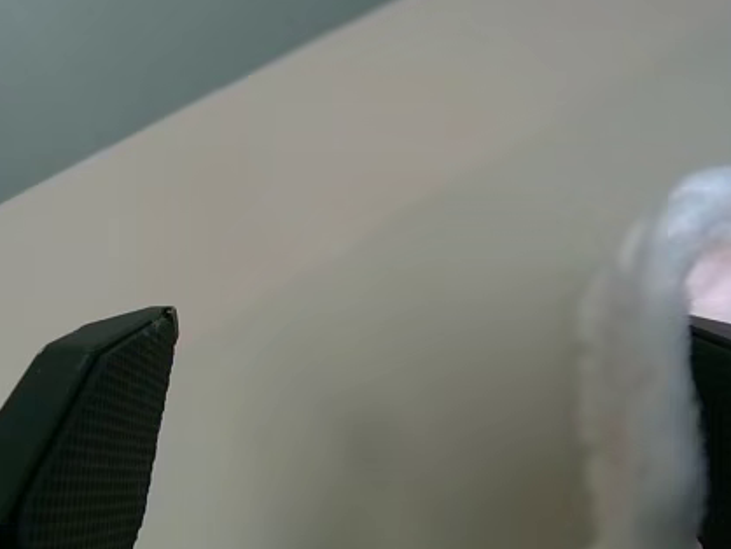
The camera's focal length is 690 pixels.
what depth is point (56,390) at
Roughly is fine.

67mm

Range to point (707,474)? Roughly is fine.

81mm

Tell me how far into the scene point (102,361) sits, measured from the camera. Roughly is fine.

73mm

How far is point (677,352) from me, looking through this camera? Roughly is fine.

85mm

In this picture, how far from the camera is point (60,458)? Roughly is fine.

63mm

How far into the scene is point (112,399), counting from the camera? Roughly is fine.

75mm

